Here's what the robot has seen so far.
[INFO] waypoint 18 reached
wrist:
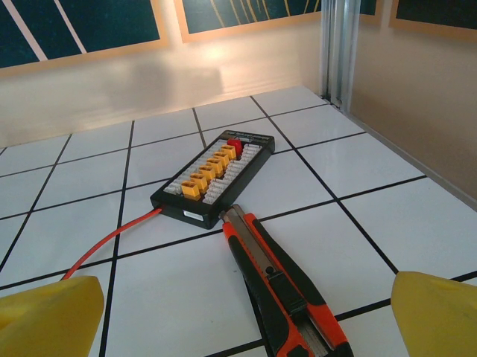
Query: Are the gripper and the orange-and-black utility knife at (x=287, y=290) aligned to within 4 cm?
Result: nope
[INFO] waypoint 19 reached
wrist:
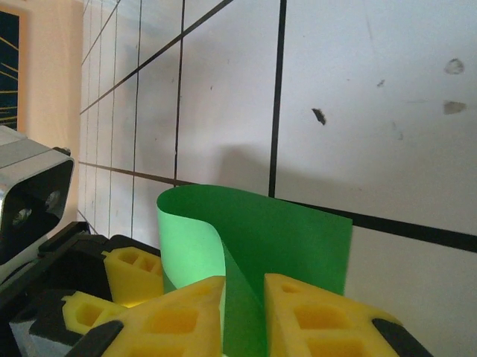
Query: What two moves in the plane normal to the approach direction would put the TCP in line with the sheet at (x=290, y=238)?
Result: 1.7 cm right, 0.5 cm up
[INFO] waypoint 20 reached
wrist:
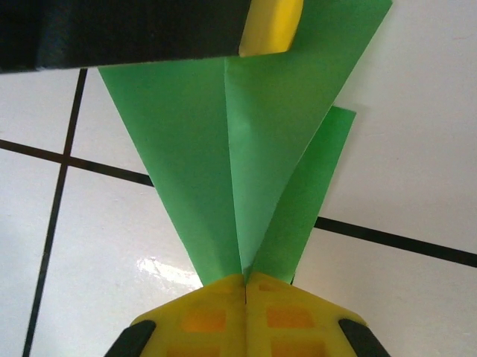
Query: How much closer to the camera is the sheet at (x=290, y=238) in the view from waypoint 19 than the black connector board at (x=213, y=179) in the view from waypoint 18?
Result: 18.1 cm
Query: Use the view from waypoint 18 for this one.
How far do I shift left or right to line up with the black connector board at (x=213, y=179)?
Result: 2.8 cm left
